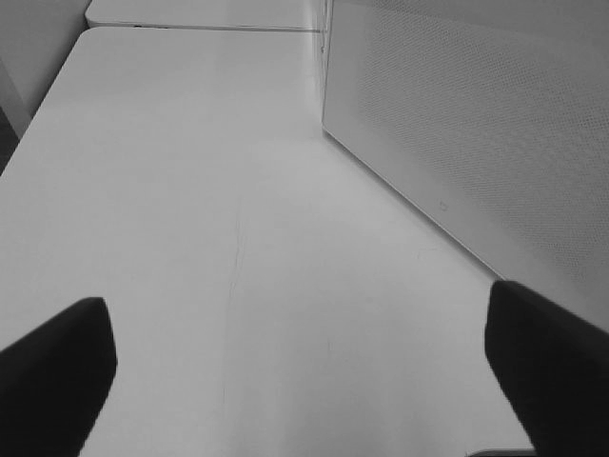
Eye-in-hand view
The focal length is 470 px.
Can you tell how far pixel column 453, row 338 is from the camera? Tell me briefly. 0.392 meters from the camera.
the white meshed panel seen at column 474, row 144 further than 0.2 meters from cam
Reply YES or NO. YES.
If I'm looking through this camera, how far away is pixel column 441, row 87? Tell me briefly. It's about 0.371 meters away.
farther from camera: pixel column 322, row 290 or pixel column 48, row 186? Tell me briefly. Pixel column 48, row 186 is the more distant one.
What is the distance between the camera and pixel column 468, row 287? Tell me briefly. It's 0.425 meters away.
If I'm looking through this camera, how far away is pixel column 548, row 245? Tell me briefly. Looks like 0.353 meters.
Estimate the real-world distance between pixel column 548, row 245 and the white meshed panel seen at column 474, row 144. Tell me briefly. That's roughly 0.093 meters.
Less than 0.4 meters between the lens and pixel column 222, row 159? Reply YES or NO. NO.
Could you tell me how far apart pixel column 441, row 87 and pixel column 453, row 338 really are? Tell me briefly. About 0.204 meters.
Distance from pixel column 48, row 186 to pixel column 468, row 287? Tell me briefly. My estimate is 0.428 meters.
